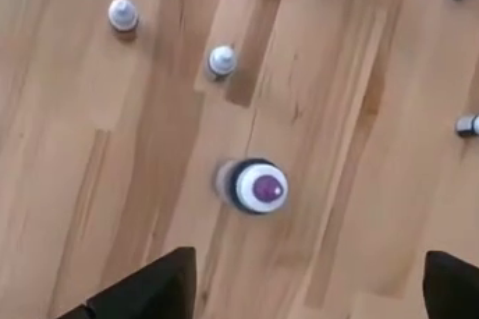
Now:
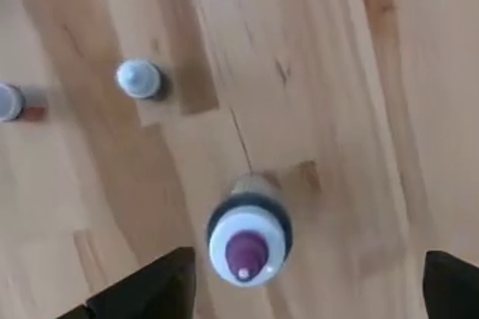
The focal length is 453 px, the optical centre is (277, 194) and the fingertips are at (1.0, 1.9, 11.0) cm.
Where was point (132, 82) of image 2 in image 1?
[224, 60]
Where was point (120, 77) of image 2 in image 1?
[217, 52]
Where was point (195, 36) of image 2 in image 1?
[259, 58]
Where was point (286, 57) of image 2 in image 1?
[303, 104]
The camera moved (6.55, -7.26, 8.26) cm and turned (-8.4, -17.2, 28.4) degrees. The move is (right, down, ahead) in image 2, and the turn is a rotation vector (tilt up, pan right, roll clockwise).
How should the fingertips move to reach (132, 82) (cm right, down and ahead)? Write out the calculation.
Match in image 1: (224, 60)
Lens distortion: small
With the camera's turn undone = (224, 60) rotated by (8.4, 17.2, -28.4) degrees = (279, -1)
Parallax in x = 279 - 132 = 147 px
Pixels from centre = 279 - 277 = 2 px
Depth = (focal length * move right - pixels from centre * move ahead) / parallax = (453 * 6.55 - 2 * 8.26) / 147 = (2967.15 - 16.52) / 147 = 2950.63 / 147 = 20.1 cm
Right of the camera = (x - centre x) * depth / focal length = (132 - 277) * 20.1 / 453 = -6.4 cm
Down from the camera = (y - centre y) * depth / focal length = (82 - 194) * 20.1 / 453 = -5.0 cm
Offset = (right, down, depth) - fingertips = (-6.4, -5.0, 20.1) - (1.0, 1.9, 11.0) = (-7.4, -6.9, 9.1) cm
If I closed now, would that point be between the fingertips? no
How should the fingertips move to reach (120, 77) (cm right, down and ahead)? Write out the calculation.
Match in image 1: (217, 52)
Lens distortion: small
With the camera's turn undone = (217, 52) rotated by (8.4, 17.2, -28.4) degrees = (269, -5)
Parallax in x = 269 - 120 = 149 px
Pixels from centre = 269 - 277 = -8 px
Depth = (focal length * move right - pixels from centre * move ahead) / parallax = (453 * 6.55 - (-8) * 8.26) / 149 = (2967.15 - (-66.08)) / 149 = 3033.23 / 149 = 20.4 cm
Right of the camera = (x - centre x) * depth / focal length = (120 - 277) * 20.4 / 453 = -7.1 cm
Down from the camera = (y - centre y) * depth / focal length = (77 - 194) * 20.4 / 453 = -5.3 cm
Offset = (right, down, depth) - fingertips = (-7.1, -5.3, 20.4) - (1.0, 1.9, 11.0) = (-8.1, -7.2, 9.4) cm
If I closed now, would that point be between the fingertips? no
